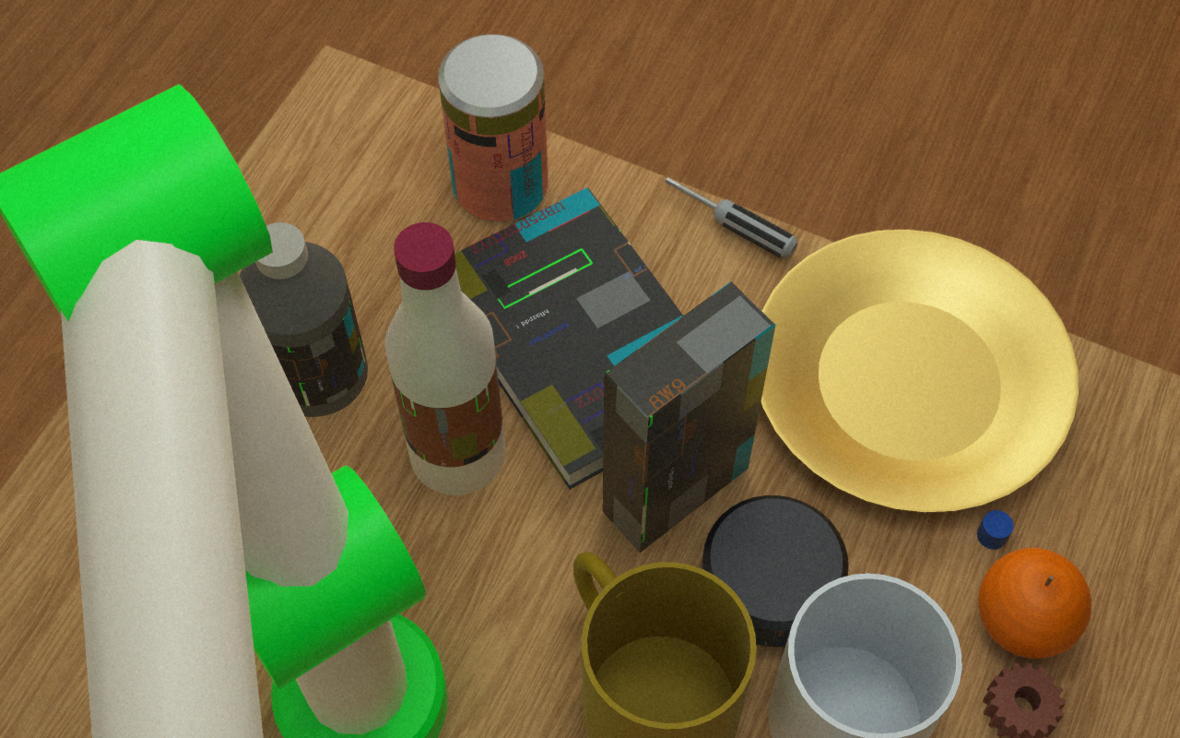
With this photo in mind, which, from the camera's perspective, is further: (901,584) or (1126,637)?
(1126,637)

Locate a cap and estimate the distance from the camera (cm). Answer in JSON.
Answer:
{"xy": [995, 529], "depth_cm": 96.4}

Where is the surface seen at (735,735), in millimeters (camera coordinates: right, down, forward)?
(82, 207, 911)

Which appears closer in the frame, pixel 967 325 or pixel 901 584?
pixel 901 584

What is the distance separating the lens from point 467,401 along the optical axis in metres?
0.897

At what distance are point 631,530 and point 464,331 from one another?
7.14 inches

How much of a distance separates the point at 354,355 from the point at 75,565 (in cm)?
21.0

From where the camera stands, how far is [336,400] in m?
1.013

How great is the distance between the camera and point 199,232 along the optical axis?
0.589 meters

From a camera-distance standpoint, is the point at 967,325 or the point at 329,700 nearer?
the point at 329,700

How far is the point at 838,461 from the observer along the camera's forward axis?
98.9cm

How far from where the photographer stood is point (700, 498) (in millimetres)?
979

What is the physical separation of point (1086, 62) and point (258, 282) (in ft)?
4.403

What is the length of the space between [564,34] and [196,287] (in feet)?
4.745

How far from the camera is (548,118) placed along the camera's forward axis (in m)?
1.916

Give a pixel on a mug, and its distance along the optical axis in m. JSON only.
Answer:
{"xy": [662, 651], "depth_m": 0.941}

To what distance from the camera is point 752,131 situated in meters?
1.906

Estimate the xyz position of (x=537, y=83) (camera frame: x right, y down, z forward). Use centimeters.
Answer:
(-3.2, -17.7, 100.0)

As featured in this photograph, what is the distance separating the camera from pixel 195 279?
59.0 centimetres
